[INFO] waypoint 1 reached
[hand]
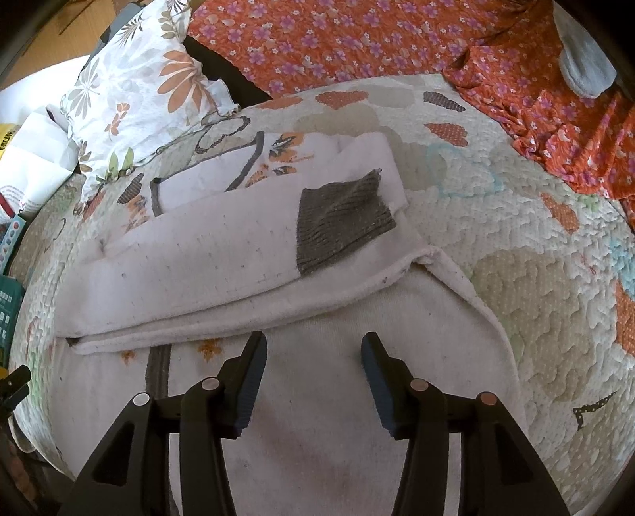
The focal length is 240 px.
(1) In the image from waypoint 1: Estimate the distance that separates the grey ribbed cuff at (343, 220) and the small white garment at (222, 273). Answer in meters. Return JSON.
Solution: {"answer_m": 0.090}
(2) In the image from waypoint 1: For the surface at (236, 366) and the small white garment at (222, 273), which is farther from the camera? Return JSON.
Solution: {"answer": "small white garment at (222, 273)"}
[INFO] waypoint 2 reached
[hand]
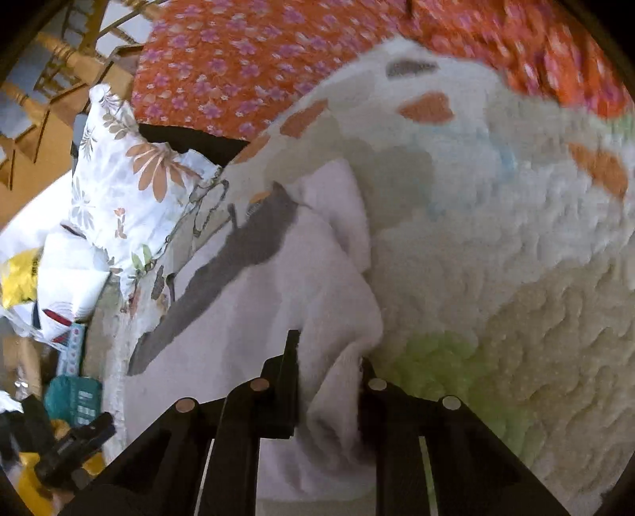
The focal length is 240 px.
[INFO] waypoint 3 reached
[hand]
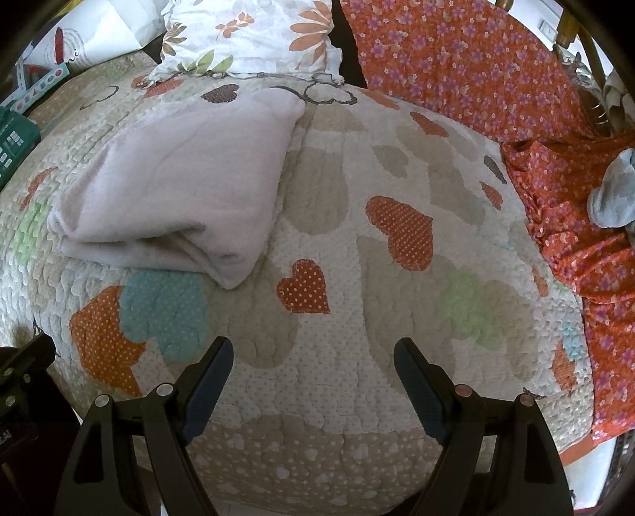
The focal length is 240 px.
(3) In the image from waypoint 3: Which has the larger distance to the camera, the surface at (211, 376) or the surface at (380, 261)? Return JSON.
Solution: {"answer": "surface at (380, 261)"}
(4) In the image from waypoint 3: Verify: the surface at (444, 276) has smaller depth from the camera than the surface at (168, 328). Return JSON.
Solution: {"answer": false}
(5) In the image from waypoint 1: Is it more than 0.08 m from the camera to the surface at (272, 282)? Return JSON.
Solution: {"answer": true}
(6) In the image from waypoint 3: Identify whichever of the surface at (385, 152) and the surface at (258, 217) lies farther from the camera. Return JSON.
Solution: {"answer": "surface at (385, 152)"}
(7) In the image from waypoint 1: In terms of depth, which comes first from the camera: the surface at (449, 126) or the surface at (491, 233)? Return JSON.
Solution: {"answer": "surface at (491, 233)"}
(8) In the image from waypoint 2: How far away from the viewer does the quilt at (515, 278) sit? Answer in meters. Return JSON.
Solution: {"answer_m": 0.095}
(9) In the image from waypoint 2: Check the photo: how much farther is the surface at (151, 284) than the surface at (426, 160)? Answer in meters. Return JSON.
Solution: {"answer_m": 0.283}
